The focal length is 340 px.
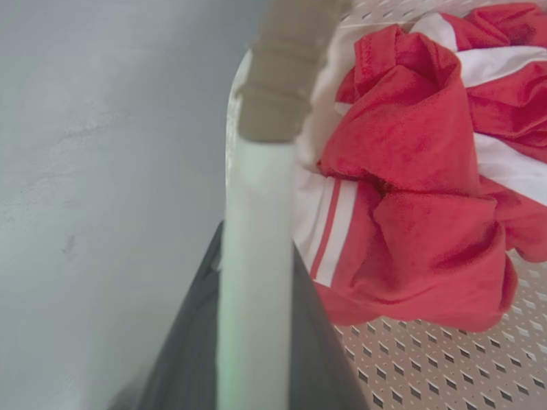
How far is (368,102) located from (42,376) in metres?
0.402

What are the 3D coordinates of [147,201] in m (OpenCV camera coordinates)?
(-0.108, -0.003, 0.286)

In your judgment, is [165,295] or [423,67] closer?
[423,67]

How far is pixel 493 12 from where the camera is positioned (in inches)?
7.99

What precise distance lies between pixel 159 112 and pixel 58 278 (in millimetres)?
176

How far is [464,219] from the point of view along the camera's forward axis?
6.53 inches

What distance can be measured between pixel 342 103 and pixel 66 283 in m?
0.282

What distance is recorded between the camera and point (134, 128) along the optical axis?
0.848 ft

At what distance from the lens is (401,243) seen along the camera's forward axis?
0.167 meters

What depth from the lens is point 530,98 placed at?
196mm

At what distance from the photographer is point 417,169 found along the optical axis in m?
0.170

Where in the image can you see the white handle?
[252,243]

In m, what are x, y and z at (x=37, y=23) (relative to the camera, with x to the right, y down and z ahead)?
(-0.159, -0.123, 0.215)

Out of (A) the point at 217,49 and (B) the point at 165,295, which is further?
(B) the point at 165,295

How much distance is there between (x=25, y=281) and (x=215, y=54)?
0.255 meters

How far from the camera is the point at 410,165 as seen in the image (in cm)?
17.0

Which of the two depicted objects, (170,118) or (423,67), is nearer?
(423,67)

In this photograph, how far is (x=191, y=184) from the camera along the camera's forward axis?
29.1 centimetres
